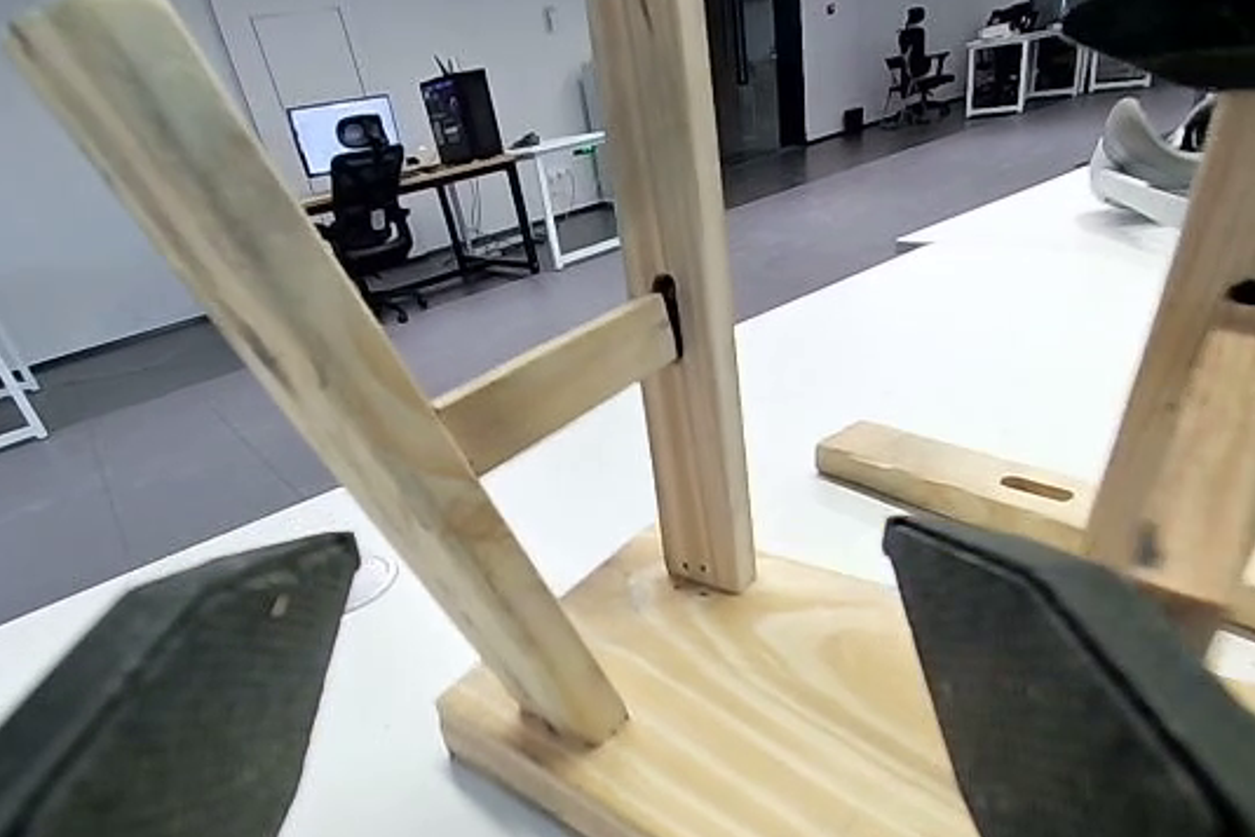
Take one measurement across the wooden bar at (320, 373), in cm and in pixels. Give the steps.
Actual size ≈ 3.0 cm
Edges: (280, 404), (379, 328)
Apparent size = √((379 - 280)² + (404 - 328)²) = 125 px
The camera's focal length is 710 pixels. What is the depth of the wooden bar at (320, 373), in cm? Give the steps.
Depth = focal length × actual size / apparent size = 710 × 3.0 / 125 = 17.0 cm
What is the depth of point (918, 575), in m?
0.09
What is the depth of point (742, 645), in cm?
26.6
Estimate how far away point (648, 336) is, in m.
0.23
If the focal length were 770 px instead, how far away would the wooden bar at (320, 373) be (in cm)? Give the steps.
Depth = focal length × actual size / apparent size = 770 × 3.0 / 125 = 18.5 cm
